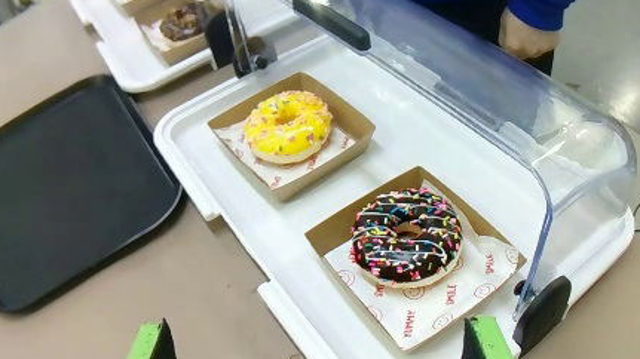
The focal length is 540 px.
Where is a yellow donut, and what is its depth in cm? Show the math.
Position in the image: (290, 125)
Edge pixels: (249, 147), (326, 108)
Apparent span = sqrt((326 - 249)^2 + (147 - 108)^2) = 86 px
Actual span: about 9.0 cm
Distance from the camera = focal length * actual span / apparent span = 540 * 9.0 / 86 = 56.5 cm
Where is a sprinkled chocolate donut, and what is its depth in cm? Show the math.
Position in the image: (406, 233)
Edge pixels: (354, 236), (461, 236)
Apparent span = 461 - 354 = 107 px
Actual span: about 8.9 cm
Distance from the camera = focal length * actual span / apparent span = 540 * 8.9 / 107 = 44.9 cm
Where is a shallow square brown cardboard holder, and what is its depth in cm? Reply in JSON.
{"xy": [349, 120], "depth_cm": 56.3}
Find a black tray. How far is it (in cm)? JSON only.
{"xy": [70, 184], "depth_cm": 58.2}
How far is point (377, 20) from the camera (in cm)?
41.1
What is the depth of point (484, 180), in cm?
51.7
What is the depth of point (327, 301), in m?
0.444
